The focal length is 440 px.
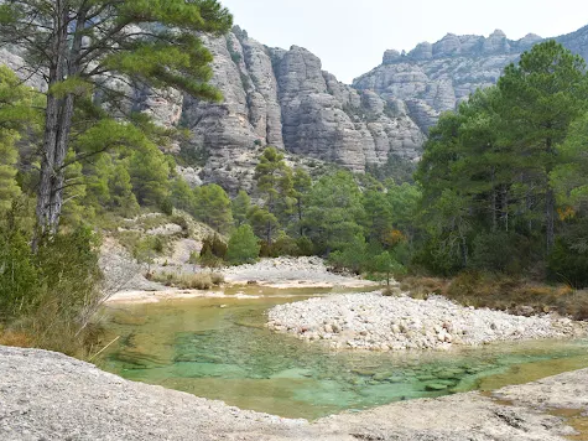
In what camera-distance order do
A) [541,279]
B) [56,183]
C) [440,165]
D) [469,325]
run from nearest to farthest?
[56,183] < [469,325] < [541,279] < [440,165]

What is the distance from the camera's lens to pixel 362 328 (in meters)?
10.7

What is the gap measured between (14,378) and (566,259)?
1669 cm

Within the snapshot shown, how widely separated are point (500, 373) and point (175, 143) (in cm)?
850

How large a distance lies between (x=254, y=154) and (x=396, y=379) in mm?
73372

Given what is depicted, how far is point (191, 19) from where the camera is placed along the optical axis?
8.31 m

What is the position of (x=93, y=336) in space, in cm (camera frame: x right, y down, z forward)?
(-359, 208, 824)

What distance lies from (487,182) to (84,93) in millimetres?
18384

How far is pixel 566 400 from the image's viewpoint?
14.7 feet

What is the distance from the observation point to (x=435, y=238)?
22.4m

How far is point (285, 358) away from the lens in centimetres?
871

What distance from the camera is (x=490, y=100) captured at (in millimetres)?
22396

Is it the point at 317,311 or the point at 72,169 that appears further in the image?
the point at 72,169

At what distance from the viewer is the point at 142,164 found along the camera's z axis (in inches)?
1691

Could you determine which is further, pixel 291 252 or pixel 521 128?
pixel 291 252

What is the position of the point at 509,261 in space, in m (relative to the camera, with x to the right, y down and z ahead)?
(9.31, 1.79, 18.56)

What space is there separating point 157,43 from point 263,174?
42.5 metres

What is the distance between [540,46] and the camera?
1723 centimetres

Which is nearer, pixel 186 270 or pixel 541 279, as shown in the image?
pixel 541 279

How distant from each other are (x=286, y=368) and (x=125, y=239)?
26569mm

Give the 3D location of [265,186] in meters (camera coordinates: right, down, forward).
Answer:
(-3.18, -3.89, 50.59)

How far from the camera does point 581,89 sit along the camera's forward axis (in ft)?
56.2

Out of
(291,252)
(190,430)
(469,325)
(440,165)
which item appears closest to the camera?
(190,430)
